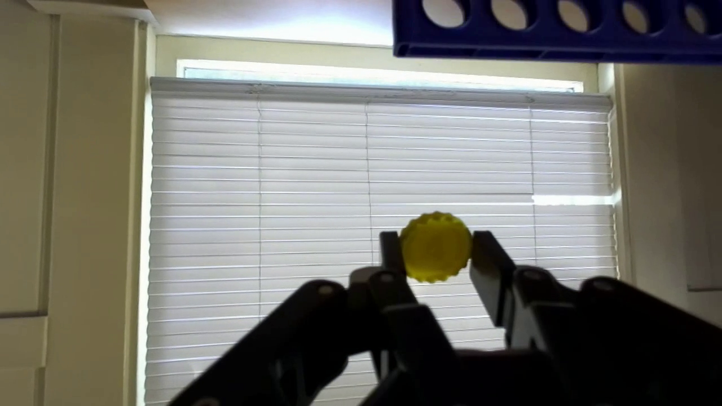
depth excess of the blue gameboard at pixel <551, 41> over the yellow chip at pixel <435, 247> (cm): 5
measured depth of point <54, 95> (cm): 67
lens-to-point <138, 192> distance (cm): 67
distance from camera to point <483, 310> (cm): 76
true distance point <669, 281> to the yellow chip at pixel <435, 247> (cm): 87
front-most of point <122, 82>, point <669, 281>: point <122, 82>
